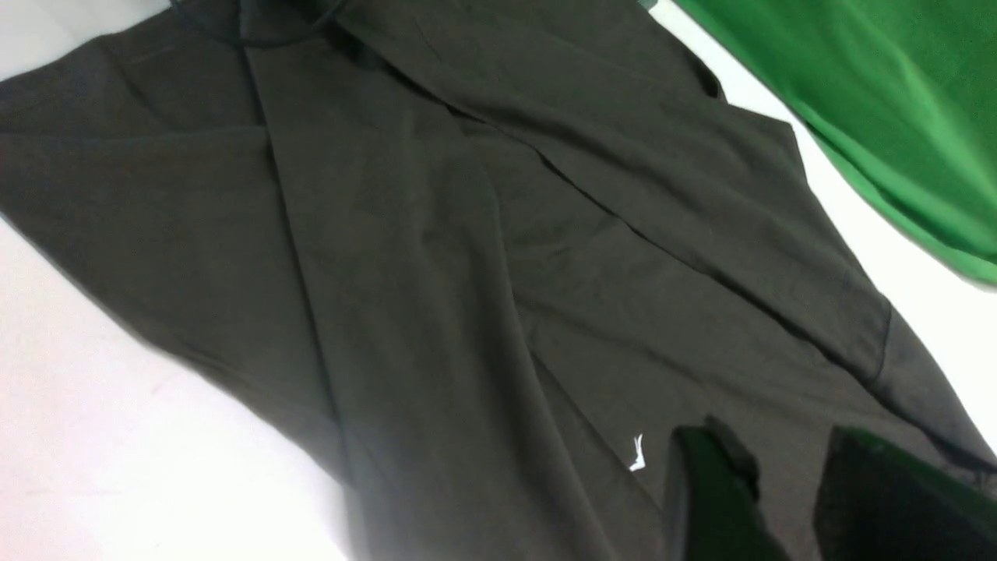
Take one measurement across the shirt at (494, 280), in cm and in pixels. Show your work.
Physical size ~ 57.3 cm
Edges: (71, 280), (871, 280)
Apparent size = 871 - 71 = 800 px
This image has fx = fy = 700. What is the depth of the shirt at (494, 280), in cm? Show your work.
Depth = focal length * physical size / apparent size = 700 * 57.3 / 800 = 50.1 cm
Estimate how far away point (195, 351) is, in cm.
41.5
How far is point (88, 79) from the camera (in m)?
0.463
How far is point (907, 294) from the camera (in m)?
0.595
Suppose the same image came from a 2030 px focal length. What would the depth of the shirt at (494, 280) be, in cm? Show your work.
Depth = focal length * physical size / apparent size = 2030 * 57.3 / 800 = 145.4 cm
